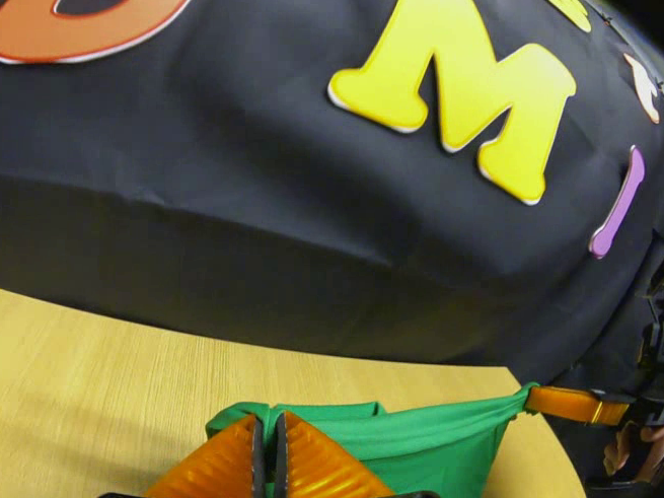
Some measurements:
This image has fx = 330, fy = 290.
The distance between the lens and pixel [367, 307] is 394 mm.
The distance between the lens and pixel [272, 247] is 316 mm.
The distance between the lens and pixel [185, 455] is 197 mm.
The distance between the lens and pixel [103, 262] is 272 mm.
The distance between the lens and pixel [100, 127] is 219 mm.
The distance between the lens and pixel [441, 156] is 326 mm.
The direct distance between pixel [100, 127] and pixel [367, 307] works out to 370 mm.
